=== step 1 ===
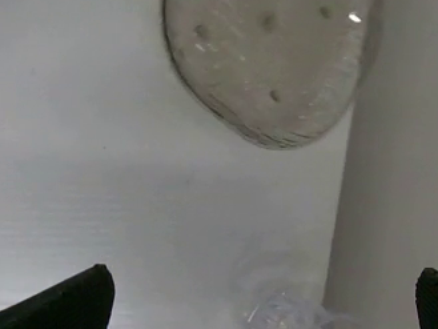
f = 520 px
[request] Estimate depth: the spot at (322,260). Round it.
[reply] approximately 0.37 m
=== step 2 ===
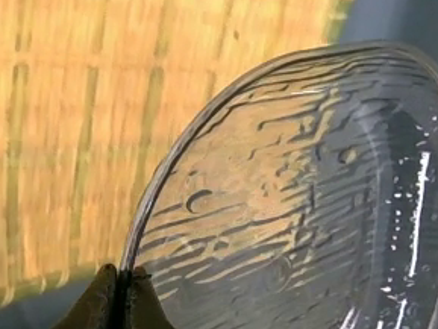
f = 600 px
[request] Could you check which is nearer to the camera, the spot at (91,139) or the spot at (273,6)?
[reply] the spot at (91,139)
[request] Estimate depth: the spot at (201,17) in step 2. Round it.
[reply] approximately 0.27 m
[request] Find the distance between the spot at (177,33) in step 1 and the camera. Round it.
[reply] approximately 0.30 m
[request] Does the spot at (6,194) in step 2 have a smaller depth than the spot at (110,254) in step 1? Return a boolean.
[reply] true
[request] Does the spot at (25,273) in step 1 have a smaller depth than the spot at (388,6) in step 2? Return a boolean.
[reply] true
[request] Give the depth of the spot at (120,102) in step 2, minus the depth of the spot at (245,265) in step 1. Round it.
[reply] -0.09 m
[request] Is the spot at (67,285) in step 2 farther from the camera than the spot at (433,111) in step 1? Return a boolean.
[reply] false
